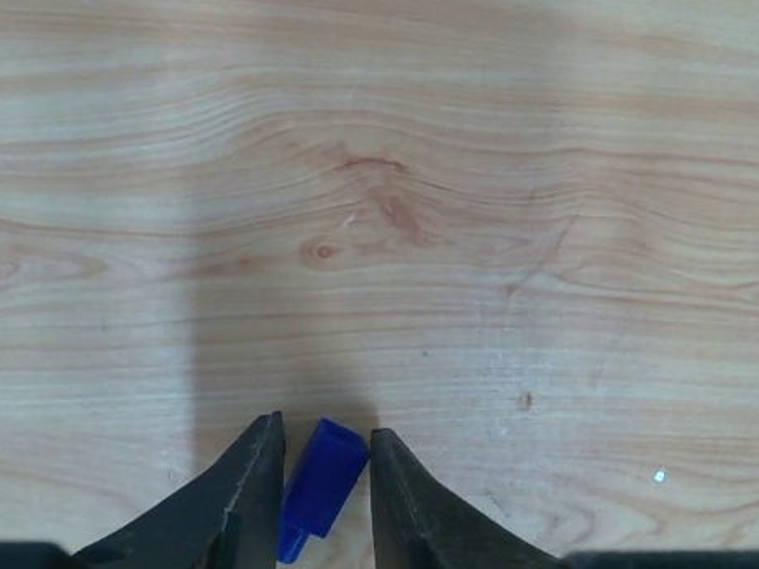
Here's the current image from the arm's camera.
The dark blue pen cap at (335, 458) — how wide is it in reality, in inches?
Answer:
About 0.5 inches.
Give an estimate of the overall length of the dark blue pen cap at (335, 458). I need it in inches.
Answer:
Around 1.4 inches, longest side.
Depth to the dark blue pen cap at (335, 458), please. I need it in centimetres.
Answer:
14.4 centimetres, roughly.
